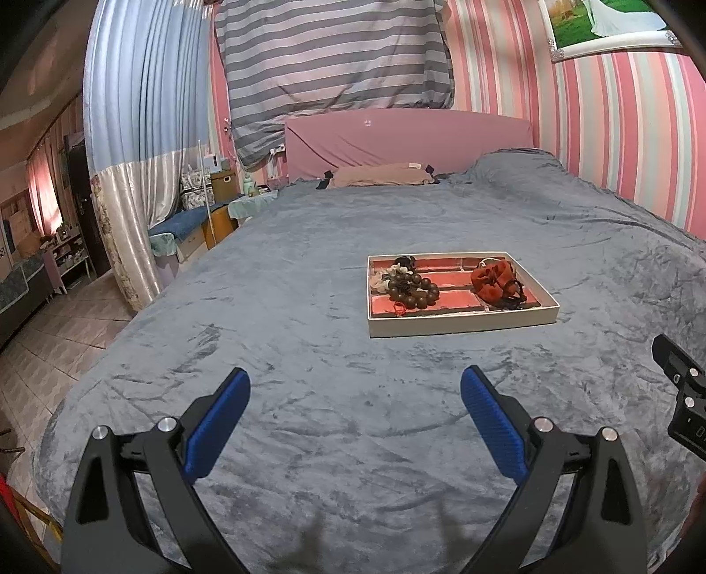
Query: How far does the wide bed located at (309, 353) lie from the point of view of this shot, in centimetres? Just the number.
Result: 38.3
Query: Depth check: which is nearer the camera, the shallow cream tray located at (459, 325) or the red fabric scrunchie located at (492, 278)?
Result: shallow cream tray
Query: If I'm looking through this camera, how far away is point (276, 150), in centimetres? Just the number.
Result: 188.8
